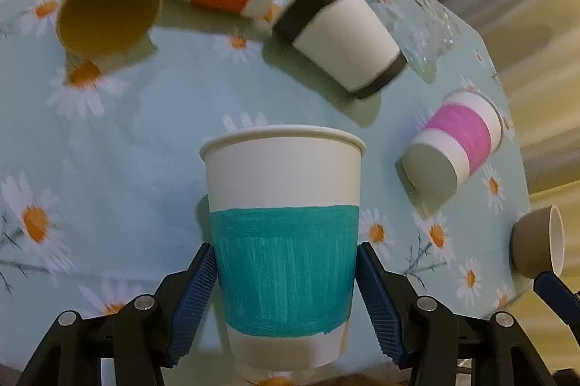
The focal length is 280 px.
> Turning the photo upside down by spinning it 180 degrees, on which side would the pink-sleeved cup at <462, 133> appear, right or left?
left
> If the teal-banded cup at <282, 184> and the pink-sleeved cup at <462, 133> were lined up directly in front of the lens without changing how far each is from it, which would be at least partly hidden, the pink-sleeved cup at <462, 133> or the teal-banded cup at <282, 184>?
the pink-sleeved cup
> To push the teal-banded cup at <282, 184> toward the pink-sleeved cup at <462, 133>, should I put my hand on the right or left side of the teal-banded cup at <282, 184>, as seen from the camera?
left
> If this image loads line by line from the top down, which of the brown cup at <110, 6> or the pink-sleeved cup at <462, 133> appears on screen first?
the brown cup
> Which edge of the photo, right or left, is the brown cup at <110, 6> nearer to?
left
> Zoomed in at the bottom of this image and scrolling up, which of the teal-banded cup at <282, 184> or the brown cup at <110, 6> comes into view first?
the teal-banded cup
